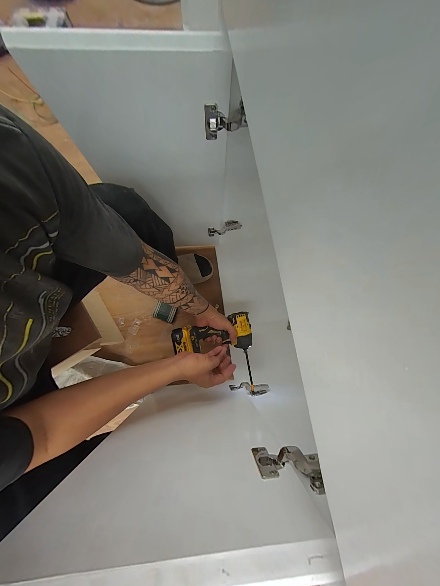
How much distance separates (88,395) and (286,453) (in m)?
0.32

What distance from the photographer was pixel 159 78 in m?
0.31

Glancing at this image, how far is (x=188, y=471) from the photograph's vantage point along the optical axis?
371mm

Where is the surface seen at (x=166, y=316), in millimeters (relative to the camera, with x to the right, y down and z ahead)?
(-213, 94, 793)

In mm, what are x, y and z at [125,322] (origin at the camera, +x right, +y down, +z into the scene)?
(-376, 116, 787)

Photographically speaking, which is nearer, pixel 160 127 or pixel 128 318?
pixel 160 127

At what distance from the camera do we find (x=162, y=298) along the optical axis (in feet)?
1.52

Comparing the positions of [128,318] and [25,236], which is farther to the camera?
[128,318]

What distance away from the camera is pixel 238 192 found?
1.966ft

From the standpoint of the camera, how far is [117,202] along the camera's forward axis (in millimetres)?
320

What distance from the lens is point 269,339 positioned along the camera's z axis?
784mm

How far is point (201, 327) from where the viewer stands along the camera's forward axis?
611 millimetres

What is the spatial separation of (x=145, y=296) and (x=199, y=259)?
27.1 centimetres

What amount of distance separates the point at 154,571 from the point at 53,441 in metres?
0.23

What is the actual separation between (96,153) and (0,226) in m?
0.38

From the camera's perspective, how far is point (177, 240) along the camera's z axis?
0.77 metres

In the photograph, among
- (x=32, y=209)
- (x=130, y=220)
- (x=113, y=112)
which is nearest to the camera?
(x=32, y=209)

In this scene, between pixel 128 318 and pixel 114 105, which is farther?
pixel 128 318

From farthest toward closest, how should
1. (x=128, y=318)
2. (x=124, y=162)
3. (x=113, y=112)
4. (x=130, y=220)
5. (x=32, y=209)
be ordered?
(x=128, y=318) → (x=124, y=162) → (x=113, y=112) → (x=130, y=220) → (x=32, y=209)

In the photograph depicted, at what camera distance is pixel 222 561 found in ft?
0.51

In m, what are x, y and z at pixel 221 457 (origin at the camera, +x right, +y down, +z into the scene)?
(0.002, 0.329, 0.395)

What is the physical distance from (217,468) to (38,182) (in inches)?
19.81

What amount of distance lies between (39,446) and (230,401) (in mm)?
376
